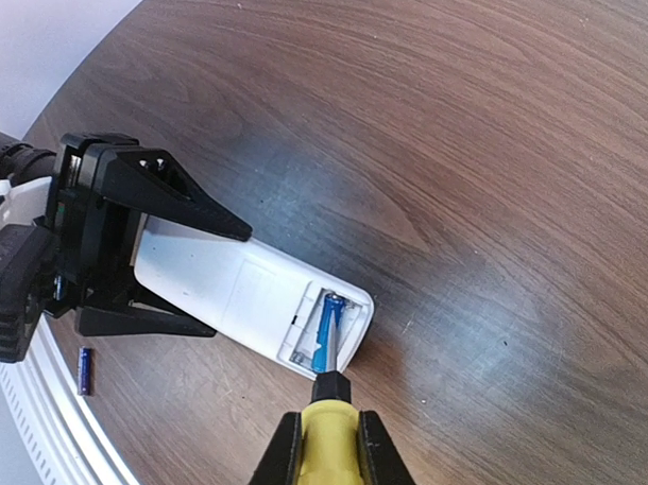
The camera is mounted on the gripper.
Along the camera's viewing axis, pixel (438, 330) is 198 mm out.
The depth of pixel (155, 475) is 211 mm.
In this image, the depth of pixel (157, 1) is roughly 450 mm.
